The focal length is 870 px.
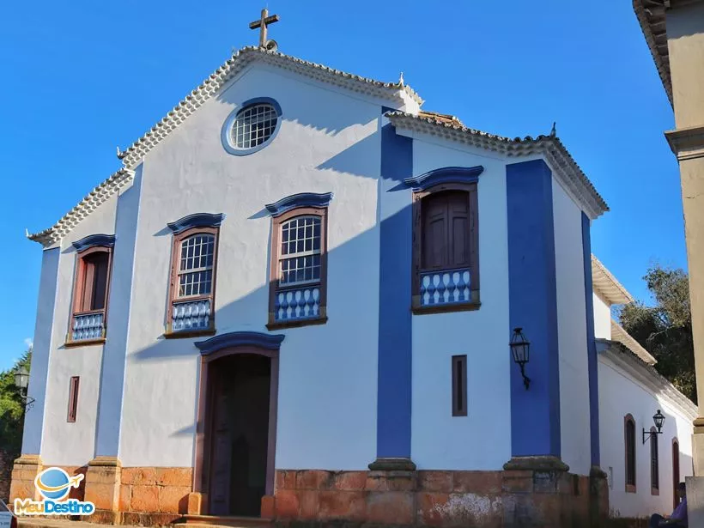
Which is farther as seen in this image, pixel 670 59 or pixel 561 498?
pixel 561 498

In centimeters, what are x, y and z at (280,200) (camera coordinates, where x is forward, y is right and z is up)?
(1714, -142, 126)

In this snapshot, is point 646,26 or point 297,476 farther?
point 297,476

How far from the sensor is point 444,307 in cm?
1473

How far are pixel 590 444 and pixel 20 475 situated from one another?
12.5 meters

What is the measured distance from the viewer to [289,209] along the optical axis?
17.0 metres

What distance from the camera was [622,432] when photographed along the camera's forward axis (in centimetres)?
1819

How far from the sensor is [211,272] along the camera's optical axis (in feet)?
58.4

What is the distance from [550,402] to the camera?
13.6 meters

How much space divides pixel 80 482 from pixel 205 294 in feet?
16.4

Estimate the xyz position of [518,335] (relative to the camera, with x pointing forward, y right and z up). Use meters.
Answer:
(13.89, 2.66, -1.14)

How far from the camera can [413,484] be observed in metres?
14.3

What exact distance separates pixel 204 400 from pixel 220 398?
462 mm

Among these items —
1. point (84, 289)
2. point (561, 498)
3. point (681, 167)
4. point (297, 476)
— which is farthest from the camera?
point (84, 289)

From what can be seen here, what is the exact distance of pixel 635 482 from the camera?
1848 cm

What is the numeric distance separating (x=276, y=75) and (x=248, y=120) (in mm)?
1149

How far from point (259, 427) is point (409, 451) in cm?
559

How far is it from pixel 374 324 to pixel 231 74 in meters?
6.82

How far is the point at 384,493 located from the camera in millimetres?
14461

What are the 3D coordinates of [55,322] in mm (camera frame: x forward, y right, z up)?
(20297, -6939, -1366)

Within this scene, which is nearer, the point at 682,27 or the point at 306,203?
the point at 682,27

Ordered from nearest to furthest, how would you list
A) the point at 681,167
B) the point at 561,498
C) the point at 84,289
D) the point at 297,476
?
the point at 681,167 → the point at 561,498 → the point at 297,476 → the point at 84,289

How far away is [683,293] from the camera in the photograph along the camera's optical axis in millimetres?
33406
